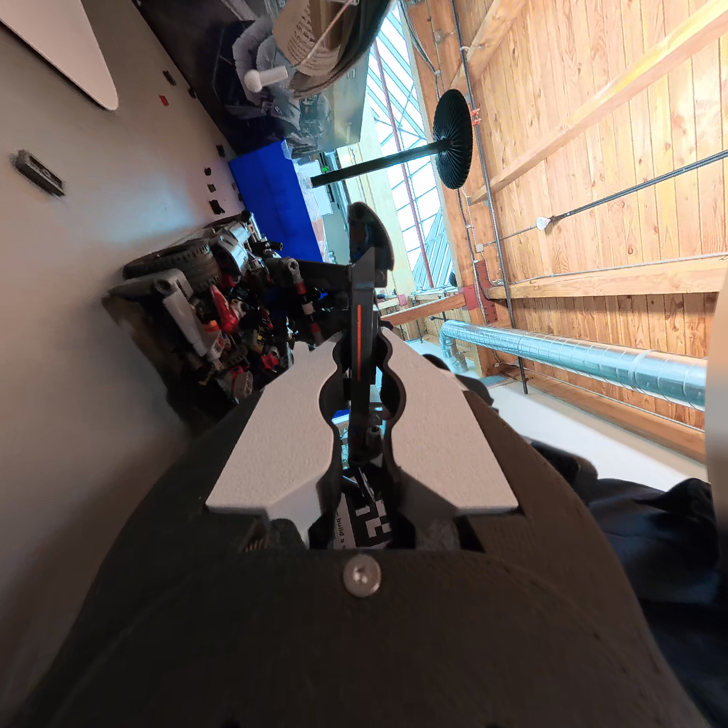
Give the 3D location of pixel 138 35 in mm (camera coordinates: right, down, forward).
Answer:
(-212, -309, 287)

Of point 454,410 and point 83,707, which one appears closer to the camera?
point 83,707

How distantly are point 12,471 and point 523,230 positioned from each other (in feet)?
14.114

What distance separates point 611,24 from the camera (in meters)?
2.083

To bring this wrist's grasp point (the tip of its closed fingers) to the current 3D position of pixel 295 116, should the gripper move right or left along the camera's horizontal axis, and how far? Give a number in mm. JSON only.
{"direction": "left", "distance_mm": 122}

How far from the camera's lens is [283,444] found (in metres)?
0.077

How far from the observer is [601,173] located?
2452 mm

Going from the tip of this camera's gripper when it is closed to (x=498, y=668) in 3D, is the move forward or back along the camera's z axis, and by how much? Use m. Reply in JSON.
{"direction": "back", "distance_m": 0.112}

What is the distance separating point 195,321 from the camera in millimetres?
153

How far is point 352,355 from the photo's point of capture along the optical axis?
121 millimetres

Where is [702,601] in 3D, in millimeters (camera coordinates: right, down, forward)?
(255, 179, 230)

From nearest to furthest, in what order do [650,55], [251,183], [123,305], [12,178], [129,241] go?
[12,178]
[123,305]
[129,241]
[251,183]
[650,55]

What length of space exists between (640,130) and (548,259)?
1329 millimetres

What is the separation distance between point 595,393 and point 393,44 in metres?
5.607

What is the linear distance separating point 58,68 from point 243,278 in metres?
0.131

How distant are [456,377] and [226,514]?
205mm

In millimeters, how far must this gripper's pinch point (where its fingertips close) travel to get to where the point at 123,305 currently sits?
124

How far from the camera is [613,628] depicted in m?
0.047

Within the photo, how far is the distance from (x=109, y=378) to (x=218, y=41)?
1.535 ft

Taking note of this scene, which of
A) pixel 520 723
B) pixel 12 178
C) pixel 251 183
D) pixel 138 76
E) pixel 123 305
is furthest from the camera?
pixel 251 183

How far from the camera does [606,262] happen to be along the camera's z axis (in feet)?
8.732

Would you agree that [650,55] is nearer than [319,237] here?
No

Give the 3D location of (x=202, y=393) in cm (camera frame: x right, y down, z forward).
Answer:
(-10.1, 1.8, 19.1)

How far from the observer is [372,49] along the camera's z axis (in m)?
4.865

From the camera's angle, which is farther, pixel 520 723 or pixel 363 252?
pixel 363 252

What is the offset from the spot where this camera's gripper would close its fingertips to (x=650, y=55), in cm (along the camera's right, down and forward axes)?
(158.3, -169.3, 153.8)

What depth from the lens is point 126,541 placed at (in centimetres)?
5.8
